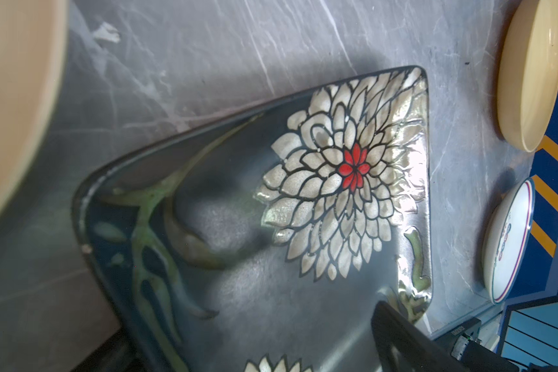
(1) How far in front of the end effector tip, along its axis, is the black floral plate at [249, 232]? Measure in inches.
Solution: 1.1
(2) image from the wrist: is it up or down to get on the black floral plate
Solution: up
(3) How far to the side of the end effector does the black floral plate lie? Measure in inches.
Solution: left: 0.3
